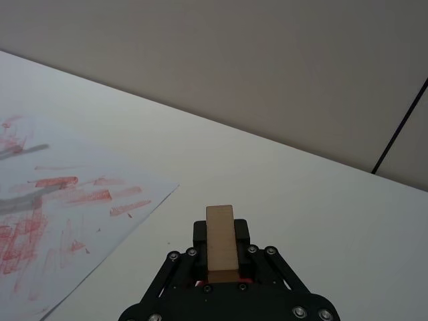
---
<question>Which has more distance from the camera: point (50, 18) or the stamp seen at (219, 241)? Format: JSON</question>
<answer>{"answer": "point (50, 18)"}</answer>
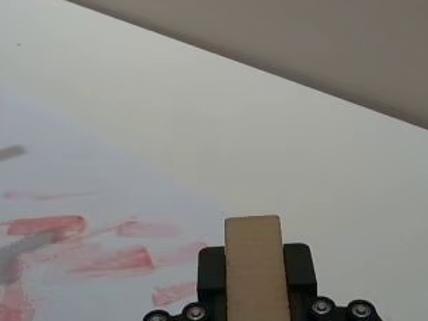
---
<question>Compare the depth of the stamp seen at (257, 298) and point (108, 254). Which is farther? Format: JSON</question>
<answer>{"answer": "point (108, 254)"}</answer>
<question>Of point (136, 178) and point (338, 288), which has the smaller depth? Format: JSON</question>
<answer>{"answer": "point (338, 288)"}</answer>
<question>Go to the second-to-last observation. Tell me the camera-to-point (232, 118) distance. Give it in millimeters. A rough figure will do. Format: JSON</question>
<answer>{"answer_mm": 429}</answer>
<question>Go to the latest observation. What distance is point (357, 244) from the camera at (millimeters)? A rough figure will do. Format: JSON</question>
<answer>{"answer_mm": 311}</answer>
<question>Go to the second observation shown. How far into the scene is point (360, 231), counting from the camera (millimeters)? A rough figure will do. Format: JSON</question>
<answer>{"answer_mm": 318}</answer>
